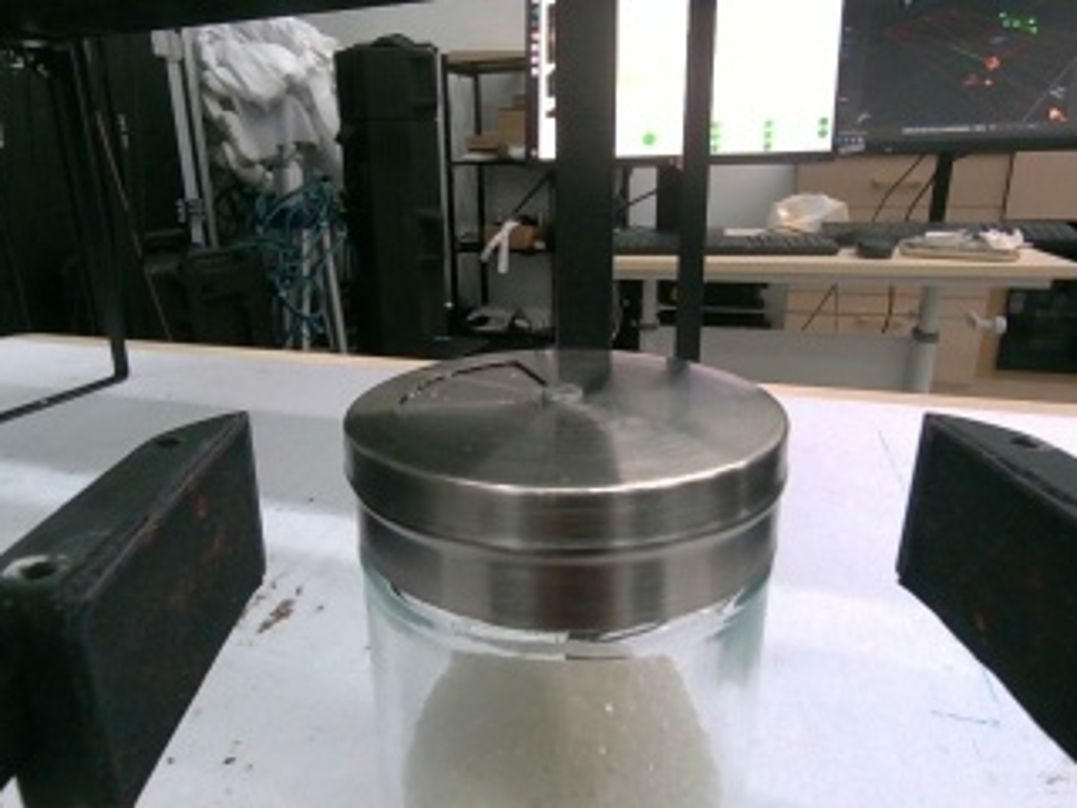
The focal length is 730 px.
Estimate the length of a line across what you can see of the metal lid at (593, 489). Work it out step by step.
Actual size ≈ 4.2 cm
Endpoints: (355, 489), (779, 489)
Size in the image = 779 - 355 = 424 px
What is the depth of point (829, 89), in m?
1.339
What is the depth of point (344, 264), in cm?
256.8
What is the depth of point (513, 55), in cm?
286.0
